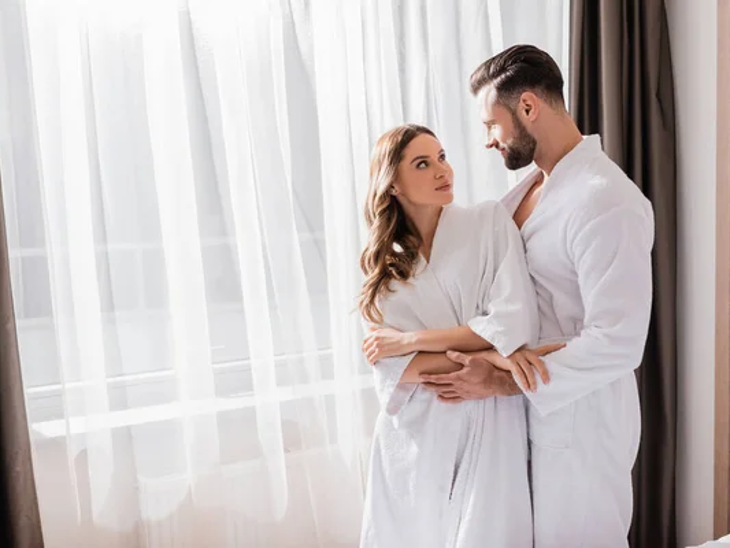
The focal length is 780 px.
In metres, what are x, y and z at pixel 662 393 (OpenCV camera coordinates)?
(0.99, 0.40, 2.64)

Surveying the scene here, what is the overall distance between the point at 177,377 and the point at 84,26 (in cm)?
94

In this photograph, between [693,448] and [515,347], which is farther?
[693,448]

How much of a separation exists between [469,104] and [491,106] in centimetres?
68

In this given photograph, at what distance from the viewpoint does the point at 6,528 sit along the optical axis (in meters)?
1.92

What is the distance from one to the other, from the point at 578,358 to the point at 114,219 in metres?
1.23

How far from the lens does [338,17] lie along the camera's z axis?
2265 millimetres

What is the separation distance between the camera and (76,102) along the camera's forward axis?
78.7 inches

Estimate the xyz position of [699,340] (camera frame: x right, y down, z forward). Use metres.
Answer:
(1.10, 0.22, 2.60)

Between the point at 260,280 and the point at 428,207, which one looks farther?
the point at 260,280

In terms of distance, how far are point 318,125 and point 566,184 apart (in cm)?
83

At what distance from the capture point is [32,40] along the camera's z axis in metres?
1.95

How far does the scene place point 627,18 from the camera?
2610 mm

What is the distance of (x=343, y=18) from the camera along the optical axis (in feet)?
7.47

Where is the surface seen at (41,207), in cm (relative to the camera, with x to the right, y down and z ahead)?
(-81, -17, 196)

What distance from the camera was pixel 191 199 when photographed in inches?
83.3

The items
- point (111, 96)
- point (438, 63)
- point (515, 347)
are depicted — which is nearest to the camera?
point (515, 347)

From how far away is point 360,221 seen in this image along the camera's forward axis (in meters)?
2.33

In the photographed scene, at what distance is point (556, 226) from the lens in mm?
1702

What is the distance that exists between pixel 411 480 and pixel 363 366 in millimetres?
677

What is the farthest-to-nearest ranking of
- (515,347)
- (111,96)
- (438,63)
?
(438,63) > (111,96) > (515,347)

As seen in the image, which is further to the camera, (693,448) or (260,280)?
(693,448)

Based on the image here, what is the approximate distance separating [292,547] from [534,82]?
1.45 m
